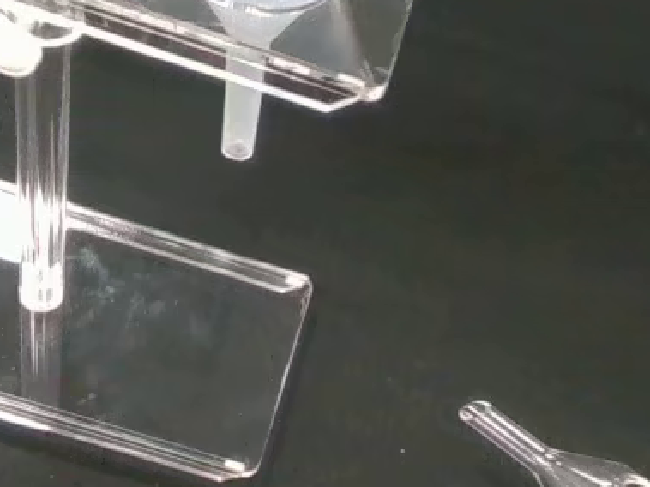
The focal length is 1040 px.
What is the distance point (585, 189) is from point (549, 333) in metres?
0.10

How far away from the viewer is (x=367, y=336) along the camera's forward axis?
438mm

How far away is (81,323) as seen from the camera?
0.41m

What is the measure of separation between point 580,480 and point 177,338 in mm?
164

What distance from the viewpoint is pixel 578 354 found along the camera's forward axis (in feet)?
1.50

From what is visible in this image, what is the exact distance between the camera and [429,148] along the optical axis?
517 millimetres

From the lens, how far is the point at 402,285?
459 millimetres

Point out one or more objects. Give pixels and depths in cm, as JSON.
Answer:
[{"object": "stand", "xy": [139, 323], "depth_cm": 41.7}]

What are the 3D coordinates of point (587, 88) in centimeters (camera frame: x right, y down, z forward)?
(14.5, -8.6, 57.4)

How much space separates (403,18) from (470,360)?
207 millimetres

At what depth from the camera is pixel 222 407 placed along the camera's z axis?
0.40m

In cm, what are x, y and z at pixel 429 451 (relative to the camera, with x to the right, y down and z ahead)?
(4.1, 8.1, 41.0)

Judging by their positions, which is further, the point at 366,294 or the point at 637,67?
the point at 637,67

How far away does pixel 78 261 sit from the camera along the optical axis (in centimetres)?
42.9

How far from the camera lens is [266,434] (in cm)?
39.9

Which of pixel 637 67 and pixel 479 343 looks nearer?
pixel 479 343

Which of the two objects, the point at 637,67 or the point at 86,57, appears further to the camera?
the point at 637,67

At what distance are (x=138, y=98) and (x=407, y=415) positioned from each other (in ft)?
0.65
